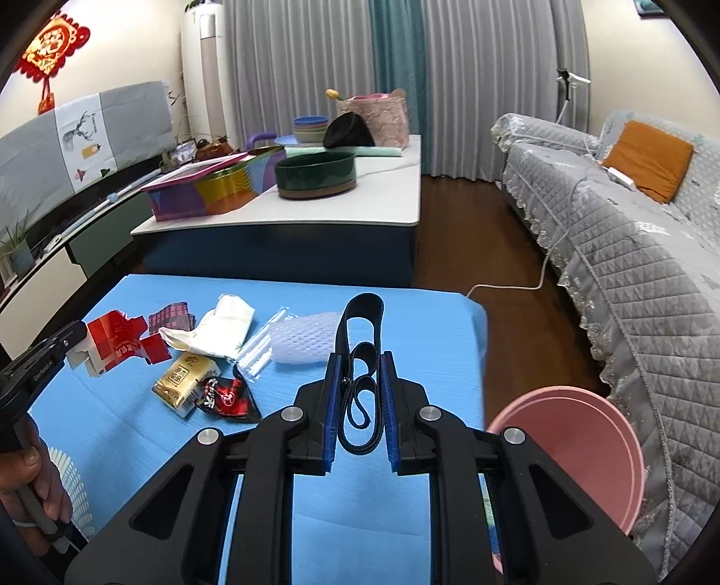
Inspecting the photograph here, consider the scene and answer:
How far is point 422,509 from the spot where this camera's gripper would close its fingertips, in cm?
14.5

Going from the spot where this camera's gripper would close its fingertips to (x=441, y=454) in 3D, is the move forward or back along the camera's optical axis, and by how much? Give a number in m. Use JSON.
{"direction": "back", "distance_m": 0.071}

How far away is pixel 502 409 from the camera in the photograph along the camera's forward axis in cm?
52.9

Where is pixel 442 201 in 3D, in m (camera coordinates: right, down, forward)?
(0.490, -0.561, 1.533)

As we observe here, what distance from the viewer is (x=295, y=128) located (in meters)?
0.760

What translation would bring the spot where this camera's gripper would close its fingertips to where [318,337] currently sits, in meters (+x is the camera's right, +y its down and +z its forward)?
(-0.044, 0.007, 0.154)

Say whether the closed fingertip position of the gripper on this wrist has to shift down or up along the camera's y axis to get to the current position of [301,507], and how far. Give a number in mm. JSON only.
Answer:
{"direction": "down", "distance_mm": 135}

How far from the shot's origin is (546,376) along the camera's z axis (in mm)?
573

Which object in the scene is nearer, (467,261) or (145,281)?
(145,281)

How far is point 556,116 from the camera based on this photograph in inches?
53.85

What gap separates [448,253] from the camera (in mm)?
1063

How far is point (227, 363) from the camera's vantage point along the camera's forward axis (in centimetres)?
29.4

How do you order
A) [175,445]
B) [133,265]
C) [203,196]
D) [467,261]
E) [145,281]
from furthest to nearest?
[133,265] > [467,261] > [145,281] > [203,196] > [175,445]

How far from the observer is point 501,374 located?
0.603m

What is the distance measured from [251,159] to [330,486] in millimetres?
501

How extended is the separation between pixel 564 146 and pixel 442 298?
1.587 m

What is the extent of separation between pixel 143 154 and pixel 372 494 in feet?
6.213

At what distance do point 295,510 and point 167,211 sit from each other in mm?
538

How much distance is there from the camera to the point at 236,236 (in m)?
0.389

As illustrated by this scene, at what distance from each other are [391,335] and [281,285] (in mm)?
189

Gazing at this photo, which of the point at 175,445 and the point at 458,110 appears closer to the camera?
the point at 175,445

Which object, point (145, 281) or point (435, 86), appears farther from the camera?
point (435, 86)

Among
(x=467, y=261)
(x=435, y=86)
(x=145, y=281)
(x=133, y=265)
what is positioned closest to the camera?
(x=145, y=281)

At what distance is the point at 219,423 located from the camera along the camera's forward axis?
23.3cm

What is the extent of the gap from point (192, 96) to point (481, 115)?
212.4cm

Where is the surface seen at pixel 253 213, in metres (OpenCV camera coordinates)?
(-0.165, -0.127, 0.395)

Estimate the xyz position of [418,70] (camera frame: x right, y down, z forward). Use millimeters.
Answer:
(415, -1585, 1437)
